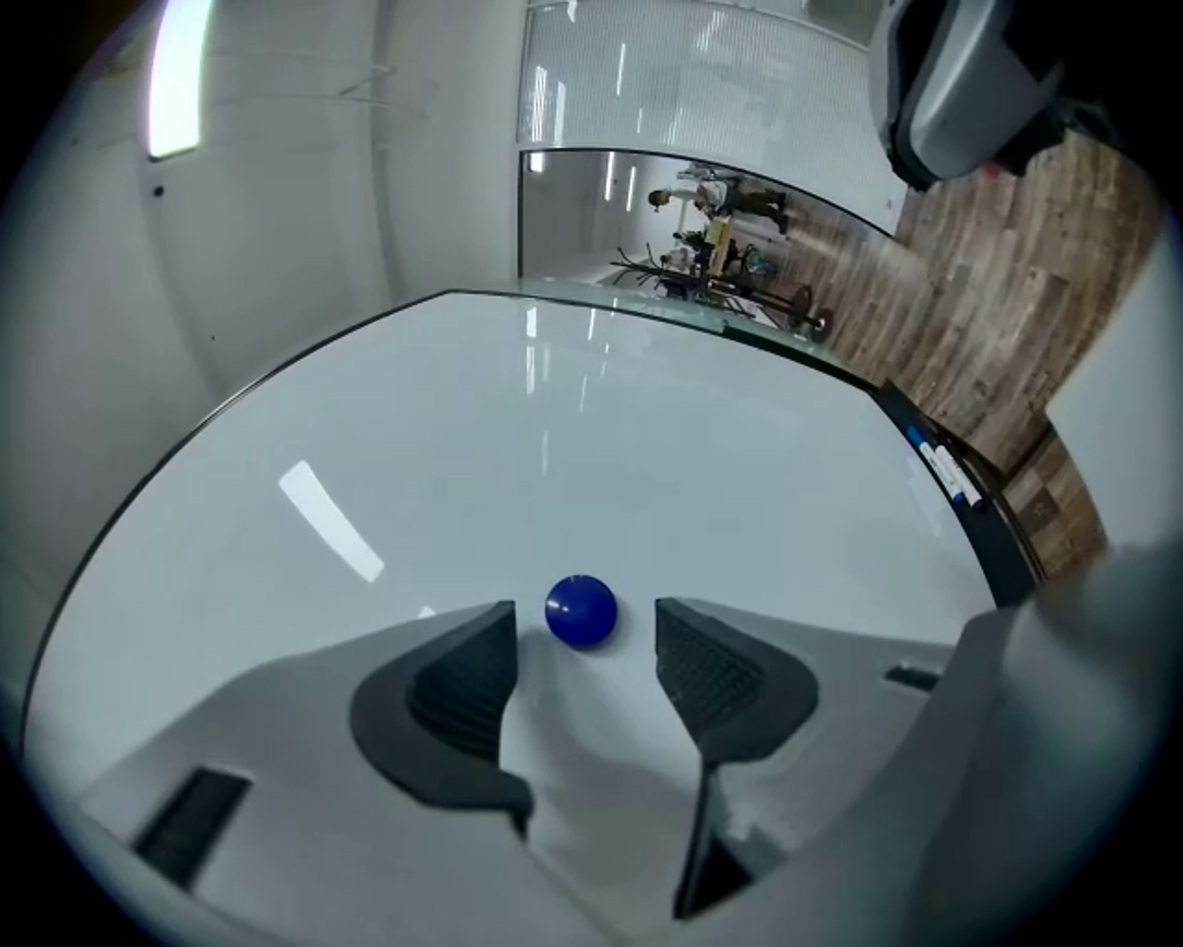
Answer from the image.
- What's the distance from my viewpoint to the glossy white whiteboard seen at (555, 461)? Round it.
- approx. 7 inches
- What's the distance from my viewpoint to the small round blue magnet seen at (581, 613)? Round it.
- approx. 4 inches
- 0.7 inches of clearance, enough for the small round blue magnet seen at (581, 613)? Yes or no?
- no
